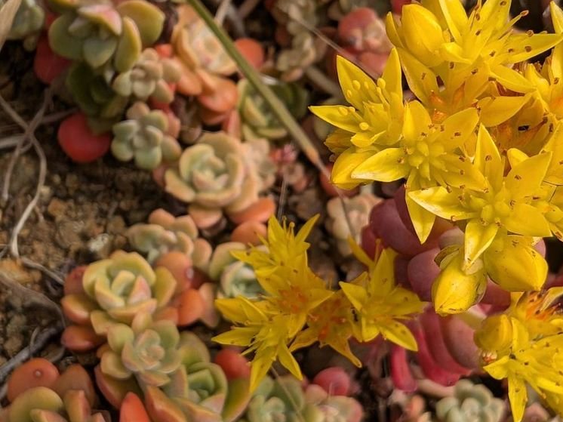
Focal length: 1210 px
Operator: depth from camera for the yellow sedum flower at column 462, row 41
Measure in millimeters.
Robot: 110 mm.
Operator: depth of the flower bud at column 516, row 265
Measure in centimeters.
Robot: 10.5 cm.
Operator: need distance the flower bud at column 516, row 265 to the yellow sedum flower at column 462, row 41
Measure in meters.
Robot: 0.022 m.
